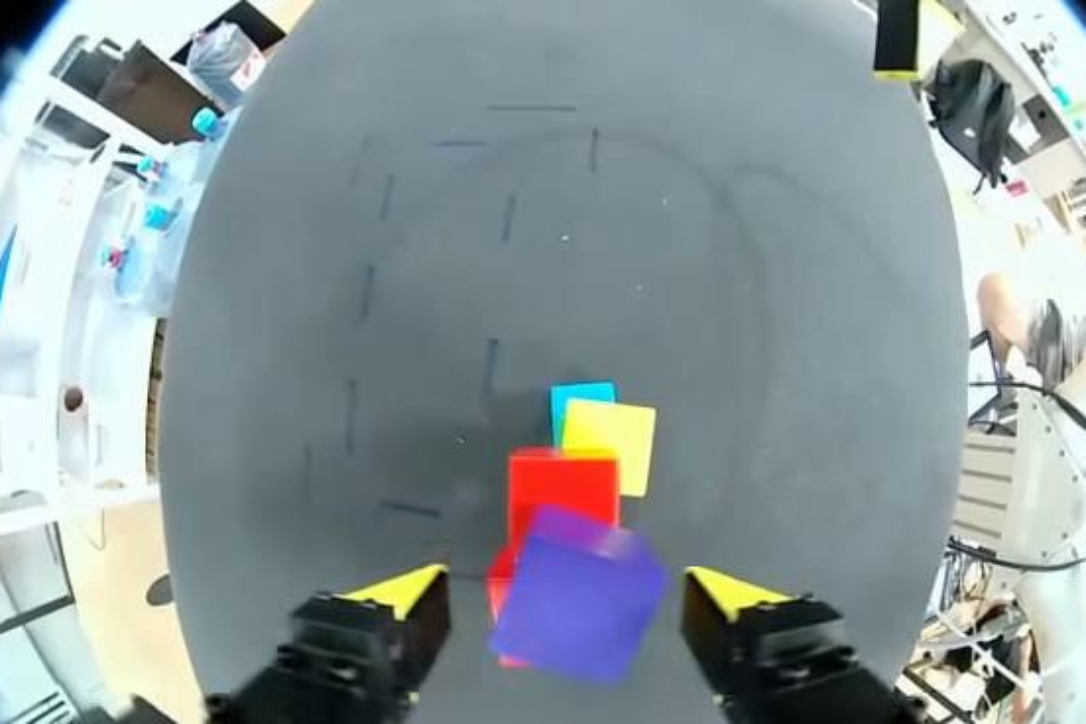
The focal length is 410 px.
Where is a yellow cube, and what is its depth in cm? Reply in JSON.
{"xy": [595, 427], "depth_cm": 13.8}
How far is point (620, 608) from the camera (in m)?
0.07
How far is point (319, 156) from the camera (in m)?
0.22
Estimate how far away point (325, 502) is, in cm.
22.8
